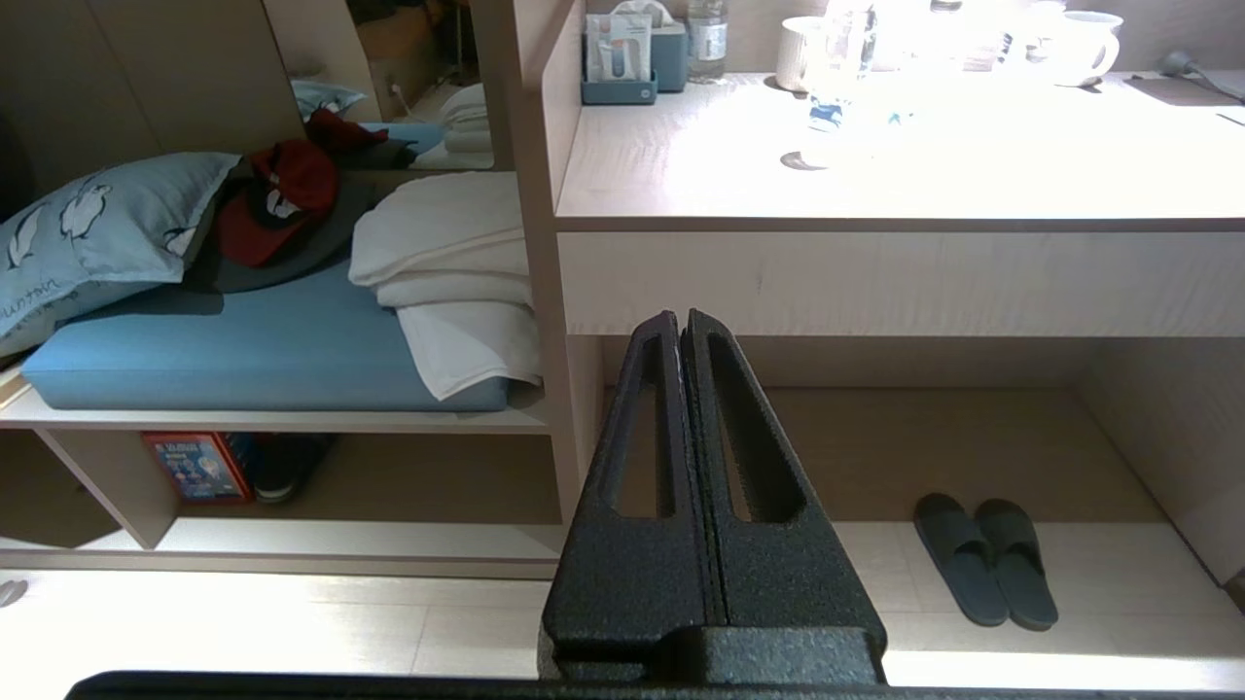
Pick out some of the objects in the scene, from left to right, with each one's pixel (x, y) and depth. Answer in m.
light blue pillow: [103, 237], 0.908 m
red box: [202, 468], 1.176 m
black shoe: [286, 462], 1.240 m
red cap: [295, 186], 1.078 m
light blue pillow: [309, 96], 1.152 m
blue cushion: [320, 340], 0.926 m
white folded towel: [405, 289], 0.922 m
white folded towel: [423, 221], 0.933 m
white folded towel: [454, 347], 0.892 m
blue tissue box: [670, 51], 0.965 m
clear plastic bottle: [700, 28], 0.998 m
white mug: [797, 32], 0.938 m
gray slipper: [961, 553], 1.173 m
gray slipper: [1019, 569], 1.151 m
white mug: [1083, 47], 0.963 m

